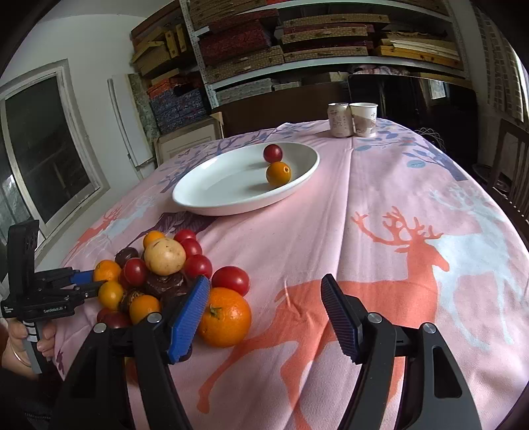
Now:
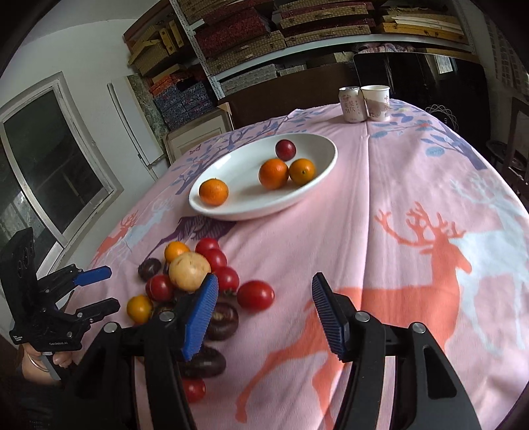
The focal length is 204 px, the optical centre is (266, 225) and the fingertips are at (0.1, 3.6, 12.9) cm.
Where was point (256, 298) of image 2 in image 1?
[231, 284]
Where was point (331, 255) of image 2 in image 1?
[305, 250]
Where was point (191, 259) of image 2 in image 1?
[168, 243]
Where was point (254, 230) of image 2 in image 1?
[232, 226]
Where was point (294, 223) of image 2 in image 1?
[272, 221]
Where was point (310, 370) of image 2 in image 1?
[278, 360]
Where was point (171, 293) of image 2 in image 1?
[144, 277]
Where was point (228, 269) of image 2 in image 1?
[202, 257]
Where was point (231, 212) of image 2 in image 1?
[211, 206]
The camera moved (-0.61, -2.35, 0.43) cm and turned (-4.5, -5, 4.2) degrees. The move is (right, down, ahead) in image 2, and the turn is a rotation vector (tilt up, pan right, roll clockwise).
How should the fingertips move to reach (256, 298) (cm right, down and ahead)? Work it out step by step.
Match in image 1: (231, 284)
Lens distortion: small
Without the rotation = (231, 284) rotated by (4.5, 5, -4.2) degrees = (253, 268)
Shift in y = 268 − 298 = -30 px
Pixels from centre = 268 − 225 = 43 px
Depth = (focal length × move down − pixels from centre × move ahead) ÷ shift = (204 × (-2.35) − 43 × 0.43) ÷ (-30) = (-479.4 − 18.49) ÷ (-30) = -497.89 ÷ (-30) = 16.6 cm
Right of the camera ≈ -0.8 cm
Down from the camera ≈ 6.2 cm
Offset = (right, down, depth) − fingertips = (-0.8, 6.2, 16.6) − (0.1, 3.6, 12.9) = (-0.9, 2.6, 3.7) cm
Would closing now pinch that exact spot? no
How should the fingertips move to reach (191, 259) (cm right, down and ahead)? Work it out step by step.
Match in image 1: (168, 243)
Lens distortion: small
Without the rotation = (168, 243) rotated by (4.5, 5, -4.2) degrees = (190, 233)
Shift in y = 233 − 259 = -26 px
Pixels from centre = 233 − 225 = 8 px
Depth = (focal length × move down − pixels from centre × move ahead) ÷ shift = (204 × (-2.35) − 8 × 0.43) ÷ (-26) = (-479.4 − 3.44) ÷ (-26) = -482.84 ÷ (-26) = 18.6 cm
Right of the camera ≈ -7.2 cm
Down from the camera ≈ 3.3 cm
Offset = (right, down, depth) − fingertips = (-7.2, 3.3, 18.6) − (0.1, 3.6, 12.9) = (-7.3, -0.3, 5.7) cm
Would closing now pinch that exact spot? no
